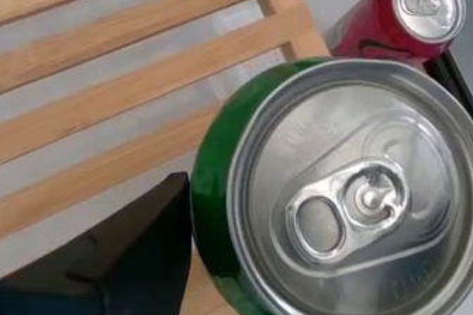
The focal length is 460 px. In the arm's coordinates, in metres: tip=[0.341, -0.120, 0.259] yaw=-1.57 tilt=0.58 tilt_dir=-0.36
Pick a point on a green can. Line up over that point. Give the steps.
Green can: pixel (351, 211)
Spot straight below the gripper: (336, 204)
Error right in the picture ≈ -0.004 m
Error up in the picture ≈ -0.001 m
Picture right, in the arm's axes = (cos(yaw), sin(yaw)) = (cos(-1.57), sin(-1.57)) = (0.001, -1.000)
Picture up, in the arm's axes = (-sin(yaw), cos(yaw)) = (1.000, 0.001)
Move = error right × picture right + error up × picture up = -0.004 × (0.001, -1.000) + (-0.001) × (1.000, 0.001) = (-0.001, 0.004) m
Goal = tip + move = (0.341, -0.120) + (-0.001, 0.004) = (0.340, -0.116) m
Distance to move = √((-0.001)² + 0.004²) = 0.004 m
Lined up to begin with (within 0.02 m)? 0.004 < 0.02, so yes
